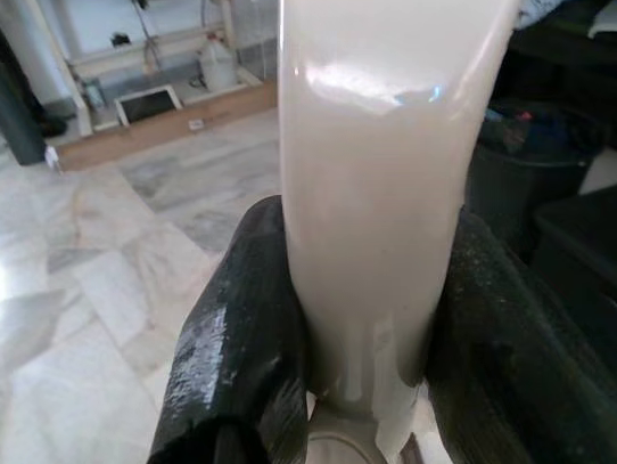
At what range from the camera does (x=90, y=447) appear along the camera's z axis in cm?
84.0

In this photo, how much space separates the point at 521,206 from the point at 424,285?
1.010m

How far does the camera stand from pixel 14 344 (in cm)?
103.6

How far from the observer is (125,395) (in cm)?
90.7

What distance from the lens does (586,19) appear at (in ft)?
3.153

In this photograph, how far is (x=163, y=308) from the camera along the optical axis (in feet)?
3.494

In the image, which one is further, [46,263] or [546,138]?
[46,263]

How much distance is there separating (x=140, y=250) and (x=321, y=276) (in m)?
1.258

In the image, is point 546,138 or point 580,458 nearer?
point 580,458

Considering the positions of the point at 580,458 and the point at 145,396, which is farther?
the point at 145,396

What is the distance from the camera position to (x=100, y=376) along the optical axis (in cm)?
94.5

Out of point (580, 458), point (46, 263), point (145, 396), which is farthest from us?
point (46, 263)

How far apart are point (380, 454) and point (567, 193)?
1019 mm

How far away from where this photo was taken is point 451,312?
6.2 cm

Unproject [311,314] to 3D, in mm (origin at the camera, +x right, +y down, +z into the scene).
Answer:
(0, 11, 64)

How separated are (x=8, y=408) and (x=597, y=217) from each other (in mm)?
1176

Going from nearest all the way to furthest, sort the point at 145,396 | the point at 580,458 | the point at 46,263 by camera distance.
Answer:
the point at 580,458 → the point at 145,396 → the point at 46,263

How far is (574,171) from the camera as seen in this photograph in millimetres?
904

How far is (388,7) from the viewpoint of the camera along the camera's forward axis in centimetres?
7.9

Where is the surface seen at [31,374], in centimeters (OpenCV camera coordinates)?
(-58.8, 30.2, 96.9)

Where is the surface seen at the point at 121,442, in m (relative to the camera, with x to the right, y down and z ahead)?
(-0.343, 0.385, 0.840)

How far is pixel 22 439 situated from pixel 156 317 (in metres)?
0.331
